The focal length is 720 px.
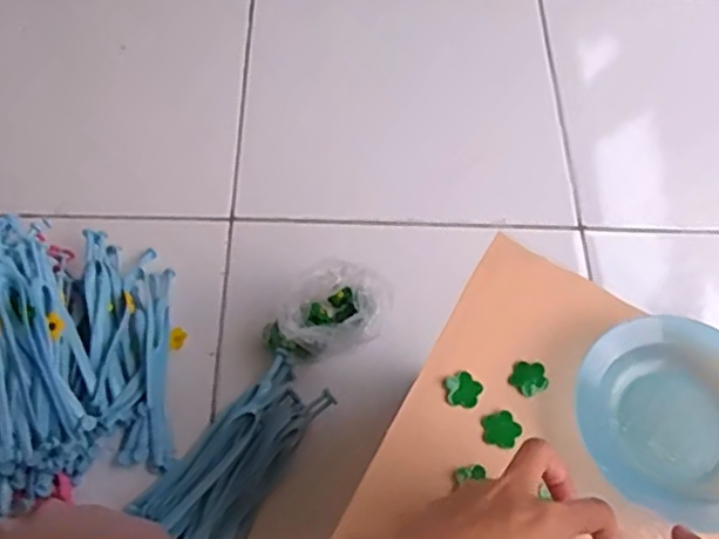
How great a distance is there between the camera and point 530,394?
0.46m

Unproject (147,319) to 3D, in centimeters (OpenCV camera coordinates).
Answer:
(-20.9, 4.9, 70.0)

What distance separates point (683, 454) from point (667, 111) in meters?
0.68

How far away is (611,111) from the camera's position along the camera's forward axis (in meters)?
1.01

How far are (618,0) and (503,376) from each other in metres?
0.70

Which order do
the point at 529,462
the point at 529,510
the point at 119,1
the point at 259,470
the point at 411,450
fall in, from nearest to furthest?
the point at 529,510 → the point at 529,462 → the point at 411,450 → the point at 259,470 → the point at 119,1

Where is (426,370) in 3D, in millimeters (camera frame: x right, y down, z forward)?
(43, 65, 459)

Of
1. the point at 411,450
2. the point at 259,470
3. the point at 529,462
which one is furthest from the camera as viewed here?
the point at 259,470

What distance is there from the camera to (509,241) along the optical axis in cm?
49.8

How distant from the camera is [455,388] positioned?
1.480 feet

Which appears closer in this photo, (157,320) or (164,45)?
(157,320)

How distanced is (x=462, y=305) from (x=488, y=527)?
187 millimetres

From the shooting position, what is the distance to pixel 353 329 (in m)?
0.67

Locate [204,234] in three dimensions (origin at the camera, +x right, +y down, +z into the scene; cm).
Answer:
(-17.4, -3.9, 80.0)

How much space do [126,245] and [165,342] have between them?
132 millimetres

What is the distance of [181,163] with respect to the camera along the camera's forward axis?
1.02 meters

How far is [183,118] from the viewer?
1007 mm

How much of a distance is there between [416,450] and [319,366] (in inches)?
10.83

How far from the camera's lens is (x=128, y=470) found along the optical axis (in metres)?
0.66

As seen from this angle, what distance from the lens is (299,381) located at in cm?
70.0

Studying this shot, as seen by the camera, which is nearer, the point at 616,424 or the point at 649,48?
the point at 616,424

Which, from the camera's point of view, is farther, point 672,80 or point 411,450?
point 672,80

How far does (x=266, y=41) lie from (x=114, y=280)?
44.6cm
